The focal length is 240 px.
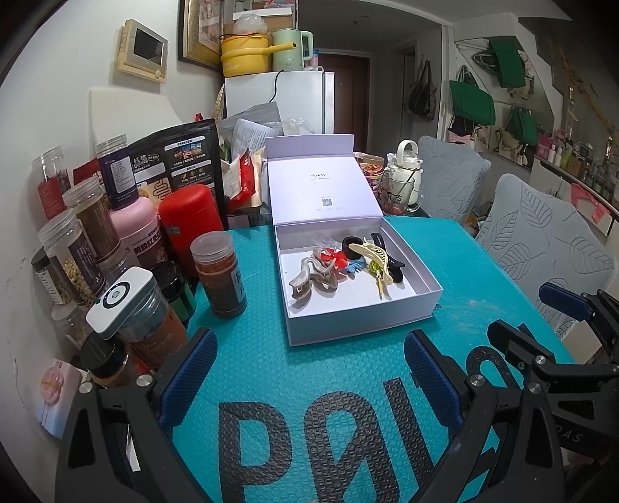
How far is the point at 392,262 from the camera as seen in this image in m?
0.395

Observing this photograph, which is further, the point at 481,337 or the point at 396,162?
the point at 396,162

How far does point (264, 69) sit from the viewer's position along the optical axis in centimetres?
80.2

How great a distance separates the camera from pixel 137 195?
0.313 m

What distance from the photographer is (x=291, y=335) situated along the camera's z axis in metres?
0.288

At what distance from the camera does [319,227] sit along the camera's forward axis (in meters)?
0.454

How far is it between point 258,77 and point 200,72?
26.6 centimetres

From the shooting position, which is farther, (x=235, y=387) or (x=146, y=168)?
(x=146, y=168)

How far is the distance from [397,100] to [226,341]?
342.0 centimetres

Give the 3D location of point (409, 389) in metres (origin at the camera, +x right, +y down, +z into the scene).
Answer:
(0.124, 0.156, 0.242)

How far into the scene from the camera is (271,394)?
0.245 metres

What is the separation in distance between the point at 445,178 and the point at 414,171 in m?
0.354

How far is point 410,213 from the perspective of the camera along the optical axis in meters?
0.629

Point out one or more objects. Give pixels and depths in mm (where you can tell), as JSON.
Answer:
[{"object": "white kettle", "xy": [406, 170], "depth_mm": 595}, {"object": "black clip", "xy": [389, 255]}, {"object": "spice bottle", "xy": [221, 275], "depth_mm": 289}, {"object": "glass cup", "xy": [397, 192]}, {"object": "red canister", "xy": [190, 224], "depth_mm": 341}, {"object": "red flower clip", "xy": [339, 257]}]

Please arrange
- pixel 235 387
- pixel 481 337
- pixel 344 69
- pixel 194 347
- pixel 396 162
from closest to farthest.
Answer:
1. pixel 194 347
2. pixel 235 387
3. pixel 481 337
4. pixel 396 162
5. pixel 344 69

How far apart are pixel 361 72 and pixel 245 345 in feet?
13.671

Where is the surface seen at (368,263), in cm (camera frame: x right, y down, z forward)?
(11.2, 0.3, 43.4)

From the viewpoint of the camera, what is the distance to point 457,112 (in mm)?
1331
